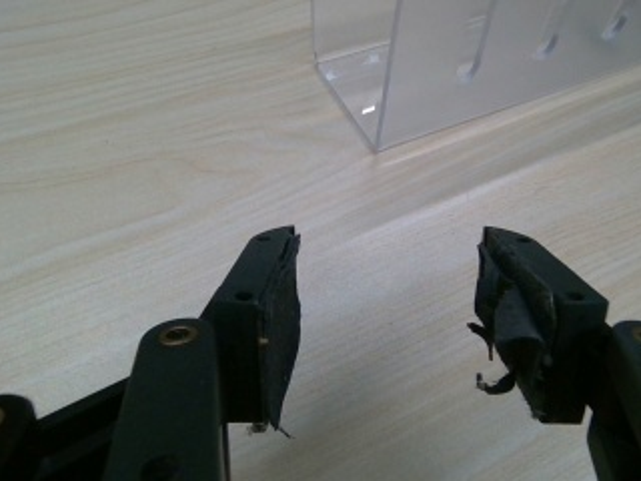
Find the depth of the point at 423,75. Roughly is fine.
16cm
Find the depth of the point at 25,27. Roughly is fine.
23cm
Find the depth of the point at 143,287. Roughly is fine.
16cm
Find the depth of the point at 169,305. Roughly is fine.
15cm
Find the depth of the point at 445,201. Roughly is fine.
17cm
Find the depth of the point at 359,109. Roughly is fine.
20cm
